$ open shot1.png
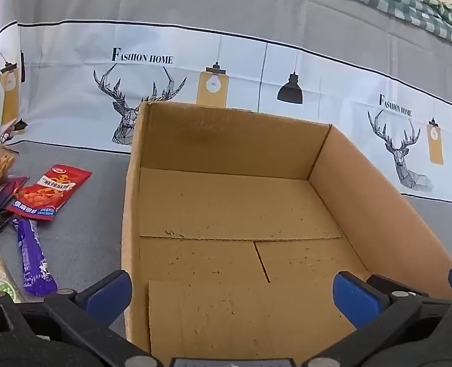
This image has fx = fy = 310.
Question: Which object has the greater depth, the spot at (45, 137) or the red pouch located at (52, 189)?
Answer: Out of the spot at (45, 137) and the red pouch located at (52, 189), the one further from the camera is the spot at (45, 137).

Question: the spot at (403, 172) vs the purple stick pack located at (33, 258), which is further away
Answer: Out of the spot at (403, 172) and the purple stick pack located at (33, 258), the one further from the camera is the spot at (403, 172).

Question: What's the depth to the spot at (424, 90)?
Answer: In camera coordinates, the spot at (424, 90) has a depth of 27.5 inches.

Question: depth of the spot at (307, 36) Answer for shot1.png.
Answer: In camera coordinates, the spot at (307, 36) has a depth of 24.0 inches.

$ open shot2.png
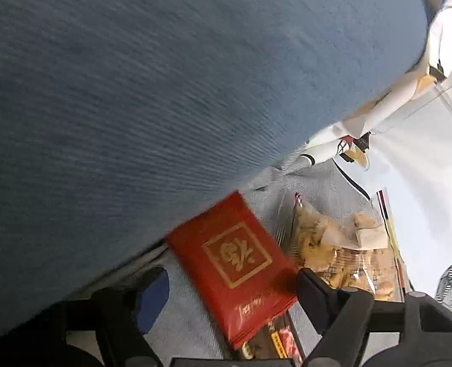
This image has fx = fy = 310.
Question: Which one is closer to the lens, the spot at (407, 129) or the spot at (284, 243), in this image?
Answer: Between the spot at (284, 243) and the spot at (407, 129), the nearer to the camera turns out to be the spot at (284, 243).

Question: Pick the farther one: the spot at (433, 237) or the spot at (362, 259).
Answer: Between the spot at (362, 259) and the spot at (433, 237), the one that lies farther from the camera is the spot at (433, 237).

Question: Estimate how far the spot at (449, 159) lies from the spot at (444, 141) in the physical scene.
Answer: The spot at (444, 141) and the spot at (449, 159) sit about 0.9 inches from each other.

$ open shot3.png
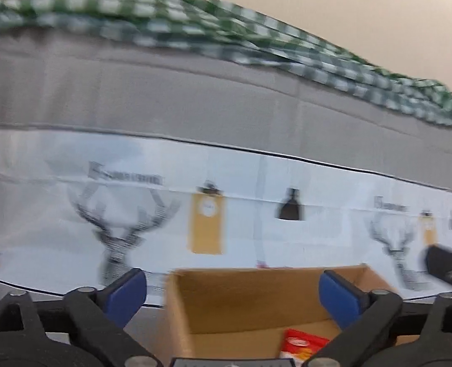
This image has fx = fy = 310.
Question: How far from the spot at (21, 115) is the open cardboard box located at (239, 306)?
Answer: As the crow flies, the open cardboard box located at (239, 306) to the spot at (21, 115) is 17.9 inches.

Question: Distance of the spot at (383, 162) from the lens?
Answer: In this image, the depth of the spot at (383, 162) is roughly 27.1 inches.

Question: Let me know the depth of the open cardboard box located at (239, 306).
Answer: Measured from the camera, the open cardboard box located at (239, 306) is 13.5 inches away.

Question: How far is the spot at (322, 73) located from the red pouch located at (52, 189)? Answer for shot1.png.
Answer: The distance separating the spot at (322, 73) and the red pouch located at (52, 189) is roughly 22.4 inches.

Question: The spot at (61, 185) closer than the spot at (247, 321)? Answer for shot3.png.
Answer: no

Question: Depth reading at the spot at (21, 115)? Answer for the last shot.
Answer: The estimated depth of the spot at (21, 115) from the camera is 17.2 inches.

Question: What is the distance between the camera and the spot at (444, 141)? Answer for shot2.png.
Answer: The estimated depth of the spot at (444, 141) from the camera is 12.4 inches.

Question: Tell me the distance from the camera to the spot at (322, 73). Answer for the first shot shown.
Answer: The photo places the spot at (322, 73) at a depth of 24.9 inches.

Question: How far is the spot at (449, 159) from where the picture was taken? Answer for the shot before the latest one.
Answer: The depth of the spot at (449, 159) is 12.4 inches.

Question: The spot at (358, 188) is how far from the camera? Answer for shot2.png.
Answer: By my estimate, the spot at (358, 188) is 10.9 inches from the camera.

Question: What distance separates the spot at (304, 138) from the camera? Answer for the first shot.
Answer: The spot at (304, 138) lies at roughly 17.3 inches from the camera.

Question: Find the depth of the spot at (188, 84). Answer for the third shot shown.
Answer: The spot at (188, 84) is at a depth of 20.9 inches.

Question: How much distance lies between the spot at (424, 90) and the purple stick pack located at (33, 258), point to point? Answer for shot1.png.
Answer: The segment joining the spot at (424, 90) and the purple stick pack located at (33, 258) has a length of 35.9 inches.

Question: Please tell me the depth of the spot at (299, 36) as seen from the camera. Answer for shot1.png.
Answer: From where the picture was taken, the spot at (299, 36) is about 23.8 inches away.

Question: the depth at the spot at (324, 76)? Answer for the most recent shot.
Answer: From where the picture was taken, the spot at (324, 76) is about 23.9 inches away.

